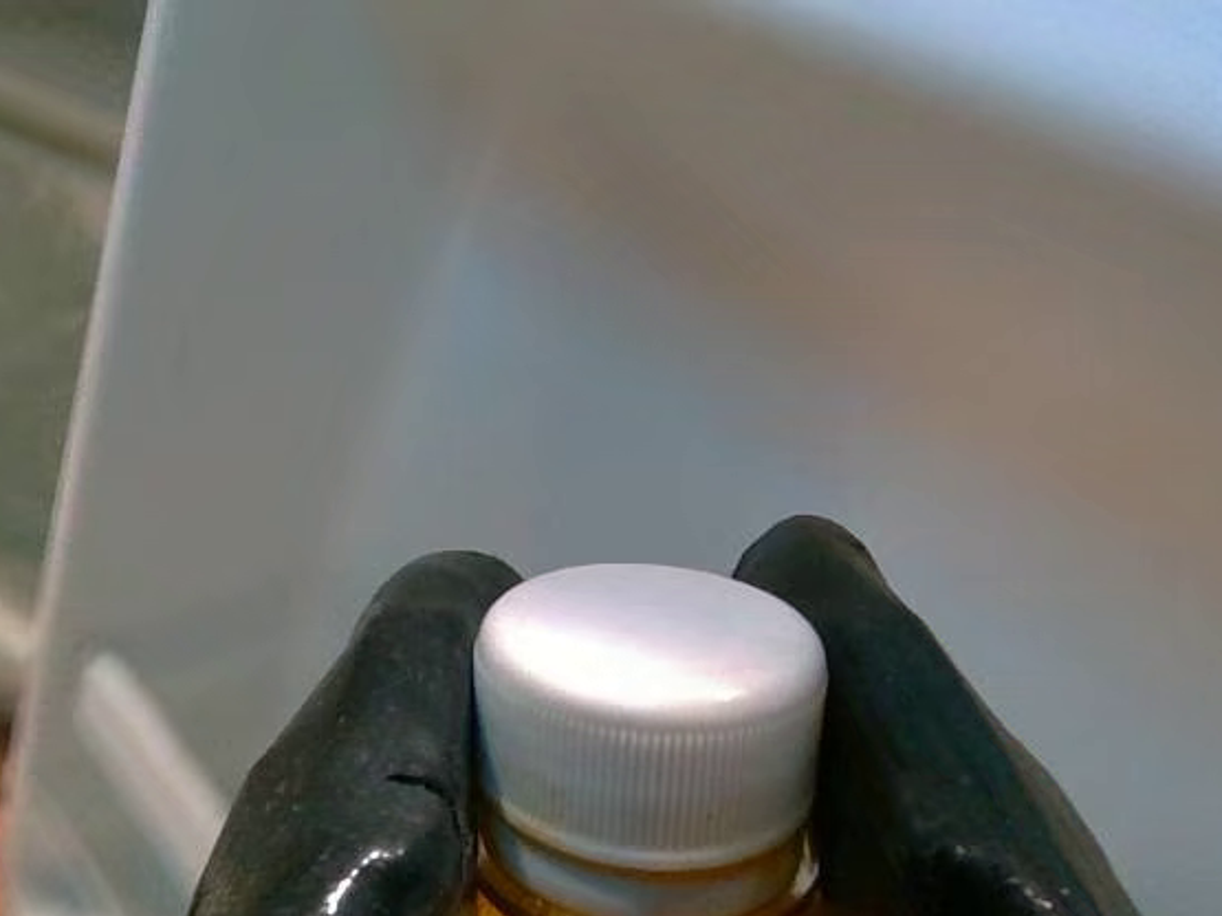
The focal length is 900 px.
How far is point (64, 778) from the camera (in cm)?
24.7
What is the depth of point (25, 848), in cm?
26.3
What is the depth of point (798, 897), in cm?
7.0
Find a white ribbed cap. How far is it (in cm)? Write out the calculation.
Location: (650, 694)
Edges: (481, 716), (820, 716)
Size in the image = 820 - 481 = 339 px
Actual size ~ 2.5 cm
Distance = focal length * actual size / size in the image = 900 * 2.5 / 339 = 6.6 cm
